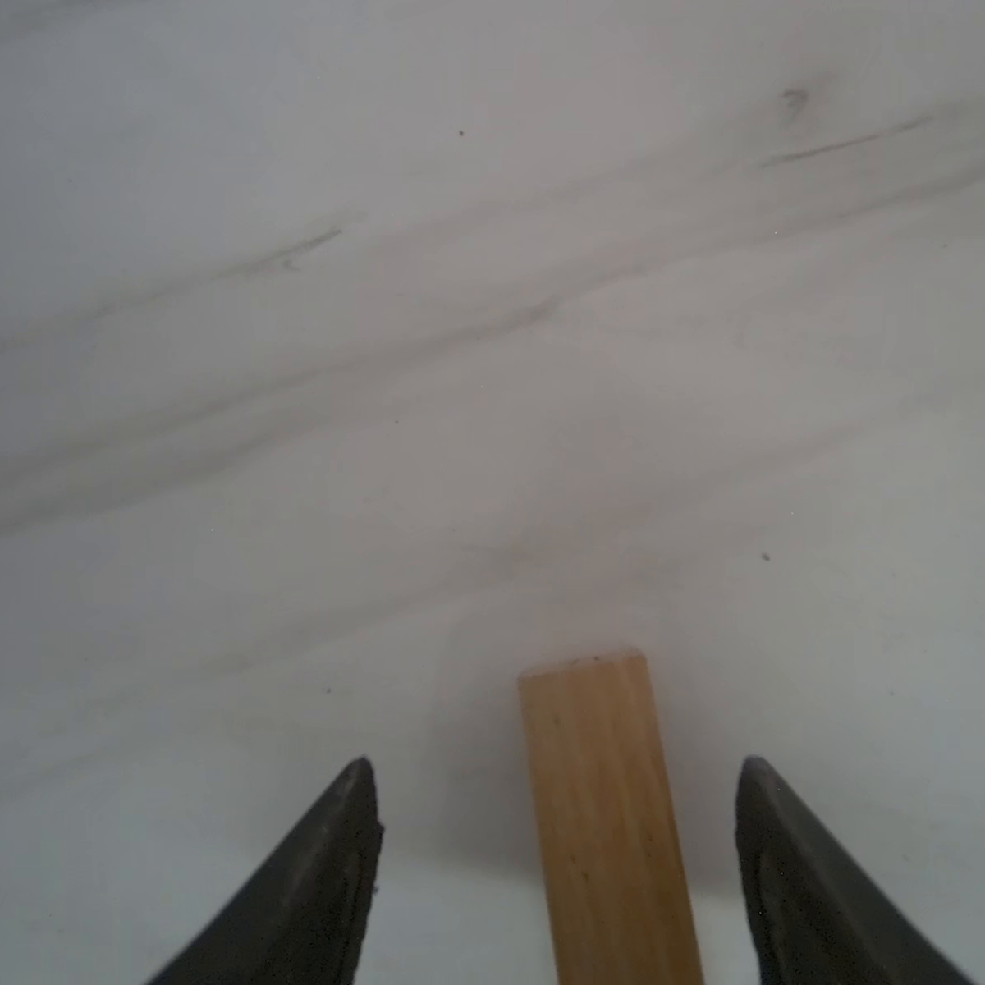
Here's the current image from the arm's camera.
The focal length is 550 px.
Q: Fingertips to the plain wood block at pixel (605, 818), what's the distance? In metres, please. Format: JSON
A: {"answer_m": 0.011}
